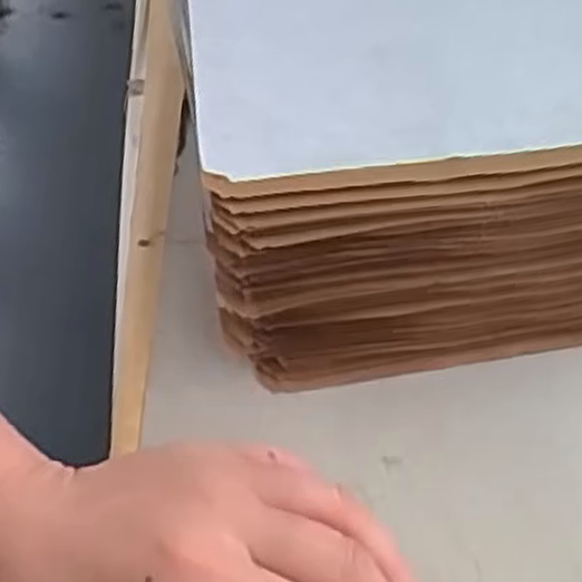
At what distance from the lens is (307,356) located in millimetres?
348

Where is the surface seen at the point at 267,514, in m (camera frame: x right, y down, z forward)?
(-0.007, 0.067, 0.262)

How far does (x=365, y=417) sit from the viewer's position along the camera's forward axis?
0.340 metres

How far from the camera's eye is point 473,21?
38.7cm

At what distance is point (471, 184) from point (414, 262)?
0.035m

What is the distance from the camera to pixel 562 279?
346 mm

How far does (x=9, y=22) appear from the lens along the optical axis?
2068mm

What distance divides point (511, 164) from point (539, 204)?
1.8 centimetres

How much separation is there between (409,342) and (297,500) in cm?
10.1

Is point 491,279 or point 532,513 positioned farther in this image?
point 491,279

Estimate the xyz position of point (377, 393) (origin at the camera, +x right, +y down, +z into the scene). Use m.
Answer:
(0.034, 0.040, 0.348)

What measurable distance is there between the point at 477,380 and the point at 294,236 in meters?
0.095

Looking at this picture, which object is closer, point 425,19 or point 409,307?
point 409,307

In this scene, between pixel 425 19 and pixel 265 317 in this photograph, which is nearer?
pixel 265 317

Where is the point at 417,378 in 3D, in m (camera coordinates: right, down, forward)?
(0.050, 0.035, 0.350)

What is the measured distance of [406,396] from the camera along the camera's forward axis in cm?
34.5

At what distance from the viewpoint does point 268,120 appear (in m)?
0.408

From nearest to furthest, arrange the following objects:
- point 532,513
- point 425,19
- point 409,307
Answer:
point 532,513 < point 409,307 < point 425,19

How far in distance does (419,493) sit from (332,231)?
0.326 feet

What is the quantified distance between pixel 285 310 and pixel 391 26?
0.131 metres

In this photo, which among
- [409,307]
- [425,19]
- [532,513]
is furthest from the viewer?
[425,19]

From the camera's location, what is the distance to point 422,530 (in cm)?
30.5

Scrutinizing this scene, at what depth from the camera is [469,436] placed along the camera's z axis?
0.331 meters
